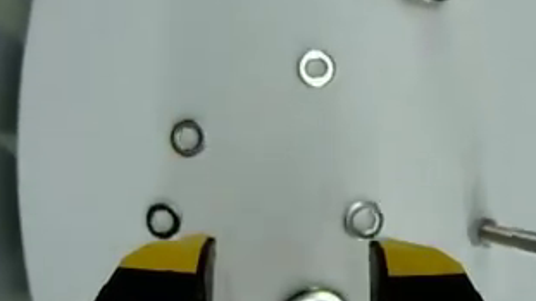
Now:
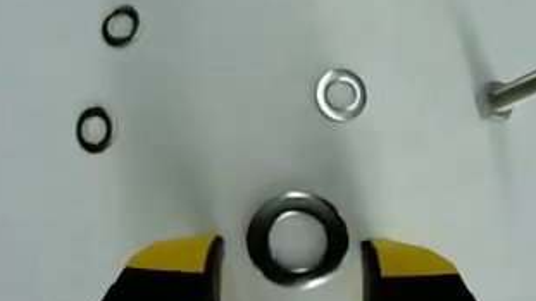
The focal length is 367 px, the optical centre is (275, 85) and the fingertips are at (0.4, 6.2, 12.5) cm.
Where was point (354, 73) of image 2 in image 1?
[376, 204]
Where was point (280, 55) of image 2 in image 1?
[319, 184]
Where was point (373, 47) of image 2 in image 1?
[395, 182]
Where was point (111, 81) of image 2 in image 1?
[177, 185]
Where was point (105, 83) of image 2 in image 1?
[172, 185]
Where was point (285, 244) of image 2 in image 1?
out of view
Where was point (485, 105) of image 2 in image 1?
[475, 236]
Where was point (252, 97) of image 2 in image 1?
[293, 214]
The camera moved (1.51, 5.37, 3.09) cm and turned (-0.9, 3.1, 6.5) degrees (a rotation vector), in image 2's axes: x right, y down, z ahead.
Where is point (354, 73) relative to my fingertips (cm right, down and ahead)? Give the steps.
In image 1: (376, 204)
Lens distortion: too large to triangulate
Estimated depth ≈ 13.7 cm
Right of the camera = (x − centre x) × depth ÷ focal length = (354 − 275) × 13.7 ÷ 367 = 2.9 cm
Down from the camera = (y − centre y) × depth ÷ focal length = (73 − 85) × 13.7 ÷ 367 = -0.4 cm
Offset = (right, down, depth) − fingertips = (2.9, -0.4, 13.7) − (0.4, 6.2, 12.5) = (2.5, -6.6, 1.2) cm
Would closing now pinch that exact spot? no
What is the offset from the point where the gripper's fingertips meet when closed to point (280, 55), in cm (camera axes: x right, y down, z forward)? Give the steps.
In image 1: (319, 184)
Lens distortion: small
With the camera's turn undone = (319, 184) rotated by (0.9, -3.1, -6.5) degrees = (309, 173)
Parallax in y = 173 − 55 = 118 px
Pixels from centre = 173 − 85 = 88 px
Depth = (focal length × move down − pixels from centre × move ahead) ÷ parallax = (367 × 5.37 − 88 × 3.09) ÷ 118 = (1970.79 − 271.92) ÷ 118 = 1698.87 ÷ 118 = 14.4 cm
Right of the camera = (x − centre x) × depth ÷ focal length = (280 − 275) × 14.4 ÷ 367 = 0.2 cm
Down from the camera = (y − centre y) × depth ÷ focal length = (55 − 85) × 14.4 ÷ 367 = -1.2 cm
Offset = (right, down, depth) − fingertips = (0.2, -1.2, 14.4) − (0.4, 6.2, 12.5) = (-0.2, -7.4, 1.9) cm
Would closing now pinch that exact spot? no
